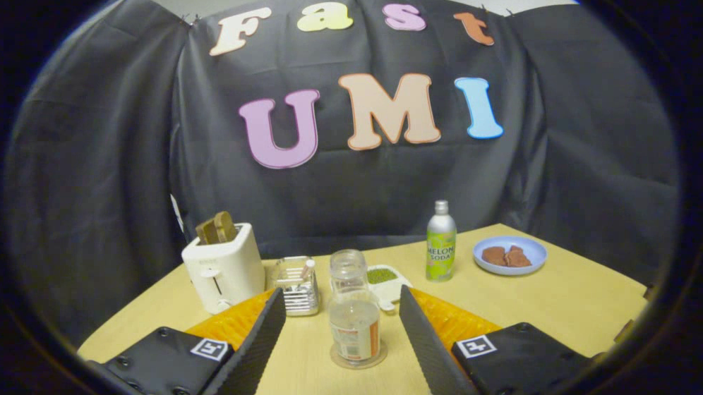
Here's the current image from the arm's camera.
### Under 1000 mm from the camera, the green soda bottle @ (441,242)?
yes

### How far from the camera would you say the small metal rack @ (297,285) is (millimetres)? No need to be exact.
around 359 mm

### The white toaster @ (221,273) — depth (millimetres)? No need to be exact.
around 319 mm

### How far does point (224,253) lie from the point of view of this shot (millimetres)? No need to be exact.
around 325 mm

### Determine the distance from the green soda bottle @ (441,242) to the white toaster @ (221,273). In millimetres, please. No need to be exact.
around 396 mm

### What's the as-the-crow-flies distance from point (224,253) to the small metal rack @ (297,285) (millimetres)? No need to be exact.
around 138 mm

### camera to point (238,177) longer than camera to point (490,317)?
yes

